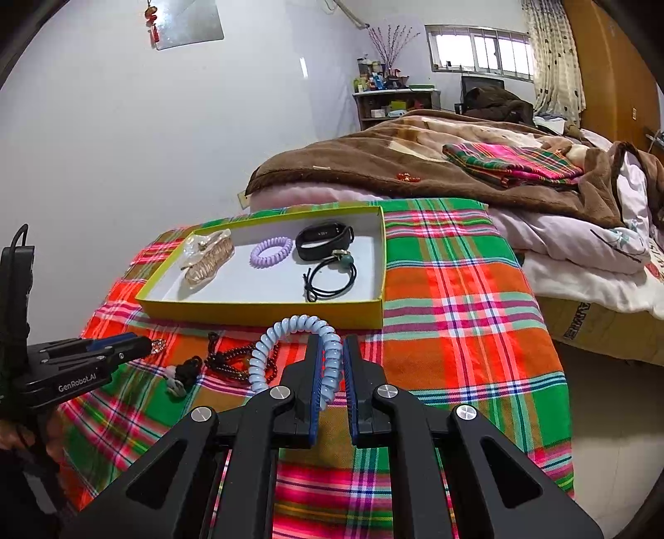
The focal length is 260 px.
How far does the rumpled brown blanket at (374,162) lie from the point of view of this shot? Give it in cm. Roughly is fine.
~54 cm
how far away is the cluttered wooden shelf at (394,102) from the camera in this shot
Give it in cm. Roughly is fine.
~185 cm
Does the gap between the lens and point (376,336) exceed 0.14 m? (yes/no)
Yes
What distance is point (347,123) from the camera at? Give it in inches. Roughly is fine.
~74 in
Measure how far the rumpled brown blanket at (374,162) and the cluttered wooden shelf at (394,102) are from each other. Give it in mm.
~1919 mm
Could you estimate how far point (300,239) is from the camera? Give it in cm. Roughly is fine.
~30 cm
